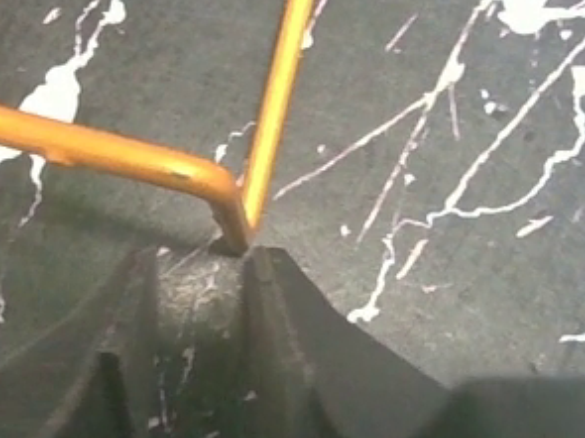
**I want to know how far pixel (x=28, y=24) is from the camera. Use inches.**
Approx. 6.3 inches.

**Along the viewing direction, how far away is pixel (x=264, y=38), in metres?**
Approx. 0.165 metres.

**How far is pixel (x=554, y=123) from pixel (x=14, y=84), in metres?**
Approx. 0.104 metres.

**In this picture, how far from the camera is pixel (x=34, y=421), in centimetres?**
Approx. 8.4 centimetres.

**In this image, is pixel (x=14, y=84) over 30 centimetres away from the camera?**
No.

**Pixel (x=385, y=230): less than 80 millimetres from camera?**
No.

